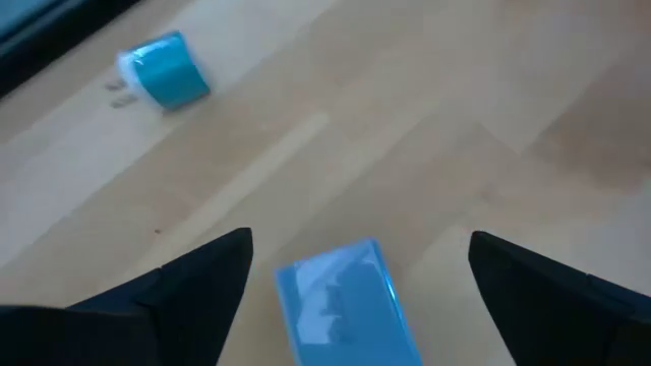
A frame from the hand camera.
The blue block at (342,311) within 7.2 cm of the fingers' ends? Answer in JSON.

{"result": true}

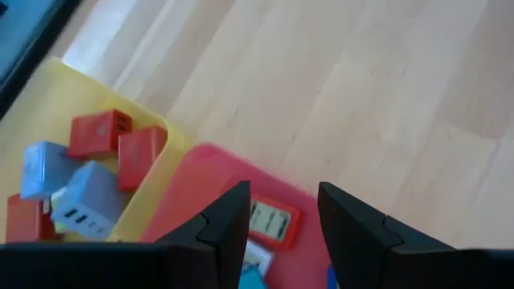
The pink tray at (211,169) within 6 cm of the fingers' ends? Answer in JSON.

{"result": false}

